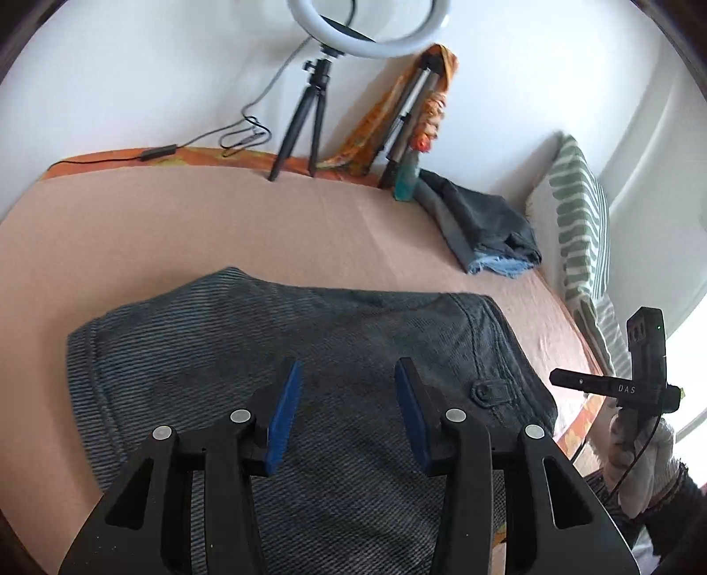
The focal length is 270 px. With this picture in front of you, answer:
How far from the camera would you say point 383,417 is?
0.539 ft

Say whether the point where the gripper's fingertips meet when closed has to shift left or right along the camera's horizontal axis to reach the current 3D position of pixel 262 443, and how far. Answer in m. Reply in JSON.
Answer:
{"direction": "left", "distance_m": 0.025}

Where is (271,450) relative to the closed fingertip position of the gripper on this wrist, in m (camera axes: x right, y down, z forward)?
(-0.022, 0.010, -0.064)

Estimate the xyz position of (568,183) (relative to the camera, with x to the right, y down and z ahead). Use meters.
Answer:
(0.620, -0.309, 0.533)

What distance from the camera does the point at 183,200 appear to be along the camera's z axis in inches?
10.74

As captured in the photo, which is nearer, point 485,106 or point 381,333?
point 381,333

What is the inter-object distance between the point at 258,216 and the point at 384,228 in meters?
0.181

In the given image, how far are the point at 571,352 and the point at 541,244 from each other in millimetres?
370

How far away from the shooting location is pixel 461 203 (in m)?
0.418

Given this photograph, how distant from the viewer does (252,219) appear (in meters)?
0.296

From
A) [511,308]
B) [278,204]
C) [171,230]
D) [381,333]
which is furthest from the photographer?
[511,308]

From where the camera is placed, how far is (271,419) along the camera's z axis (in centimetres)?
7.4

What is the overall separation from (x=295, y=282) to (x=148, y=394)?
0.554 ft

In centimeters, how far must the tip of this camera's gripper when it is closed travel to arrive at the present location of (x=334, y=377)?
4.8

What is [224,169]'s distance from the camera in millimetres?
347

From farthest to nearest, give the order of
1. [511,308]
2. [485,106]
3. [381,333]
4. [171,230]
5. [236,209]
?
[485,106] → [511,308] → [236,209] → [171,230] → [381,333]

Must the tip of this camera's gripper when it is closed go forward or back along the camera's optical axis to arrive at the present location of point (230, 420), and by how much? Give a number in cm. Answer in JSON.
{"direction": "back", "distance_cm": 5.9}

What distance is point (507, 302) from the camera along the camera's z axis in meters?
0.394

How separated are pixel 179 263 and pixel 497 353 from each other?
0.328 metres

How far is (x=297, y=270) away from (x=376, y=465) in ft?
0.632

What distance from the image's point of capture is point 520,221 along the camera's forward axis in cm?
45.8

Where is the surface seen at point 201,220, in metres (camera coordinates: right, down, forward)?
(-0.164, -0.080, 0.263)

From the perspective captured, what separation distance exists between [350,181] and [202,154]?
268 millimetres

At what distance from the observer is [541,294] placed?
49.2cm

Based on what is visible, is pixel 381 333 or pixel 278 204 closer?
pixel 381 333

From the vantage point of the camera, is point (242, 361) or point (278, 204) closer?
point (242, 361)

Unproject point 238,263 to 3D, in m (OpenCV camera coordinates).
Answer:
(-0.107, -0.029, 0.246)
